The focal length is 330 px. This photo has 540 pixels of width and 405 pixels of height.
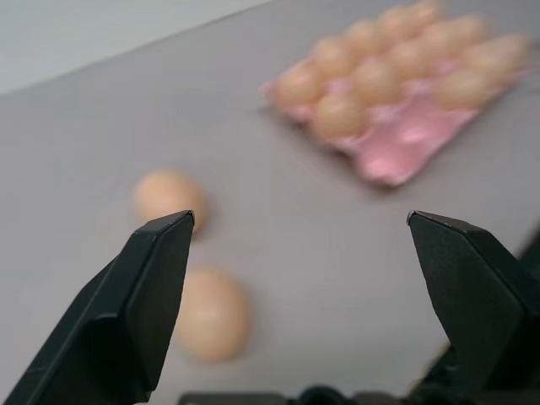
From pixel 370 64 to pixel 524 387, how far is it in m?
0.240

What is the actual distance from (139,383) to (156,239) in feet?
0.096

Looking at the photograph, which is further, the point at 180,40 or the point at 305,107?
the point at 180,40

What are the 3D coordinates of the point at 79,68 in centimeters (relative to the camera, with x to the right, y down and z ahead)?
(-18.3, -13.1, 31.5)

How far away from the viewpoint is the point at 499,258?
69 mm

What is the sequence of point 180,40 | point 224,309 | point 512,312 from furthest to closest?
point 180,40 → point 224,309 → point 512,312

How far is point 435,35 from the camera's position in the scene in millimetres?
286

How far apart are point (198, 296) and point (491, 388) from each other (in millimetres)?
128

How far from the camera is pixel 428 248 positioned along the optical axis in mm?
92

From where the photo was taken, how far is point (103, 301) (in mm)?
60

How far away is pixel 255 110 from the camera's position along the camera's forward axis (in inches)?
11.29

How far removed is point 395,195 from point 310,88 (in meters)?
0.101

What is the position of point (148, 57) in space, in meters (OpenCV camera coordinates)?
(-0.122, -0.147, 0.330)

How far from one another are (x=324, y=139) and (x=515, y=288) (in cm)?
18.9

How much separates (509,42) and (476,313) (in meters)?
0.327

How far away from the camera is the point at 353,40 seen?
0.942 ft

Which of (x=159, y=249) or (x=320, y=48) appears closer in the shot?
(x=159, y=249)

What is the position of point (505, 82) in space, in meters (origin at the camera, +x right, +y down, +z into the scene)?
(0.193, -0.100, 0.269)

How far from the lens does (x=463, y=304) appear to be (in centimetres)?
7.6

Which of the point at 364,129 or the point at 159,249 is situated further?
the point at 364,129

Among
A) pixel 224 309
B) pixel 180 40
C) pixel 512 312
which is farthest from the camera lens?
pixel 180 40

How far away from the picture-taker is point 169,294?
7.8 cm

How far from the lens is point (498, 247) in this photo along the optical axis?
72 mm
